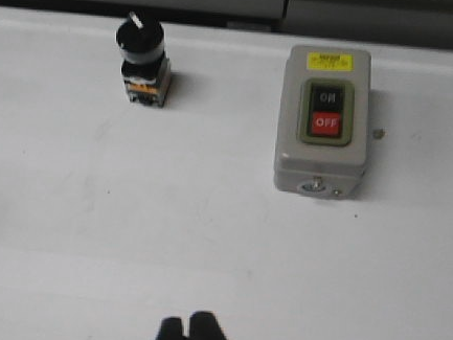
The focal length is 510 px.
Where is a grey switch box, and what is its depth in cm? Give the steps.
Location: (323, 121)
Edges: (317, 197), (330, 48)
Size in pixels = √((330 - 317)² + (197 - 48)²) = 150 px
Actual size ≈ 10.6 cm
Distance = focal length × actual size / size in pixels = 510 × 10.6 / 150 = 36.0 cm
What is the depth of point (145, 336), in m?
0.342
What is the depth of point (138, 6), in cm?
46.1
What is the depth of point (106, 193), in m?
0.389
